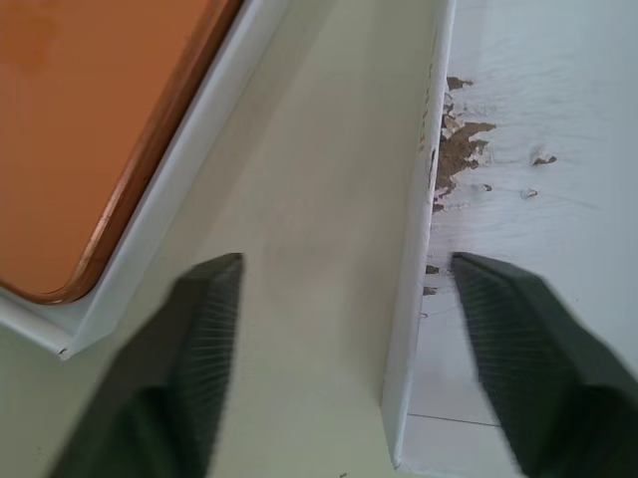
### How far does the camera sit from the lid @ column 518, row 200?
Close to 0.115m.

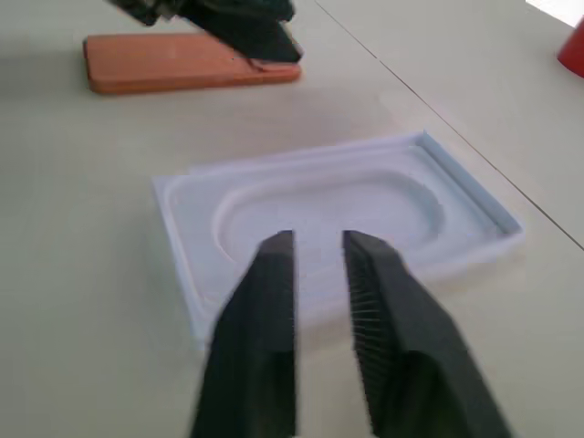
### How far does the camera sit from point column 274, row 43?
Close to 0.194m.

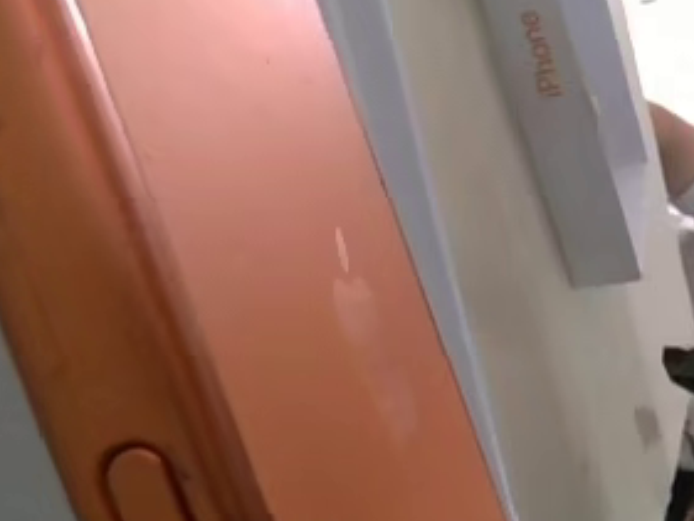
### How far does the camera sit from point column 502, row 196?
Close to 0.313m.

